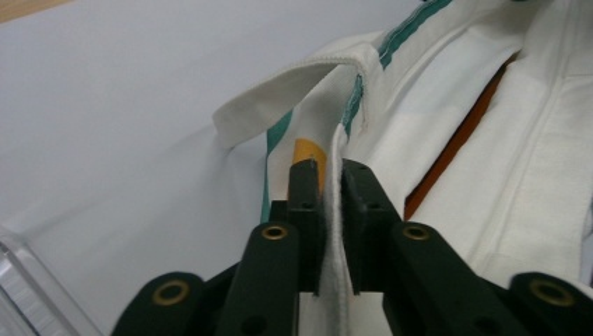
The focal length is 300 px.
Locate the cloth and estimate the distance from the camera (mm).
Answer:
(334, 231), 87 mm

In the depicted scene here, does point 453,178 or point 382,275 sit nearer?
point 382,275

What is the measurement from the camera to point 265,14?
1.091ft

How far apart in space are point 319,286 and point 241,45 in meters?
0.271

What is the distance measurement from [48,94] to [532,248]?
36.7 cm

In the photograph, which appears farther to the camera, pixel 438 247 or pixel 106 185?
pixel 106 185

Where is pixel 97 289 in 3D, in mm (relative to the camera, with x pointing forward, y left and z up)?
(166, 110, -67)

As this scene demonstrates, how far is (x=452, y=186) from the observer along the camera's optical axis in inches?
8.05

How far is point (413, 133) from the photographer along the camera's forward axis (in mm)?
210

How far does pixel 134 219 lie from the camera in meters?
0.190

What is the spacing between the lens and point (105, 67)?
260 millimetres

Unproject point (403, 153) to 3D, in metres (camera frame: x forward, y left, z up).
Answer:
(0.203, -0.071, 0.010)

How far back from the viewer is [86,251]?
0.176 meters

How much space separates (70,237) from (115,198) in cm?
3.2

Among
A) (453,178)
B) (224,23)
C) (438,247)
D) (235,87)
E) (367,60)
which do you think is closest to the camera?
(438,247)

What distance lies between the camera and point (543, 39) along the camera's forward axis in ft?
0.876

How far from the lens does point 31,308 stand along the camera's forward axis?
0.516ft
